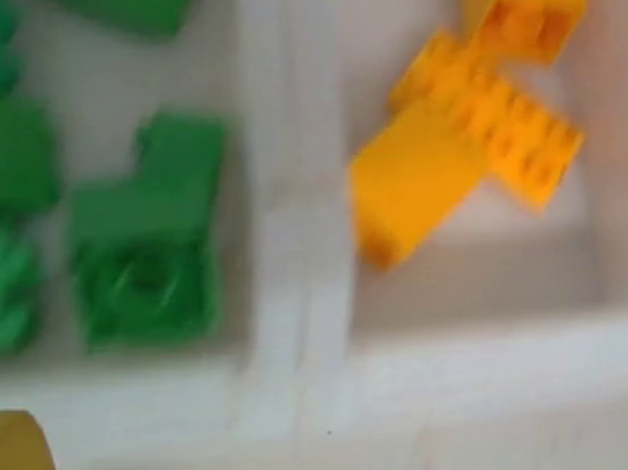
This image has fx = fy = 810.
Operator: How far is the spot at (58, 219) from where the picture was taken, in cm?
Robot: 24.4 cm.
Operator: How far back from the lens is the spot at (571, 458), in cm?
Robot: 25.8 cm.
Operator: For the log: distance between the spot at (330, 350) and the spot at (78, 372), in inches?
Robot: 2.3 in.
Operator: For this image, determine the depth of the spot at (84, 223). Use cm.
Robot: 19.3 cm.
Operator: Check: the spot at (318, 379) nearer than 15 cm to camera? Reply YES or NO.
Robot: NO.
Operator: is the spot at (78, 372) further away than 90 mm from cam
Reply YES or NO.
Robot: YES.
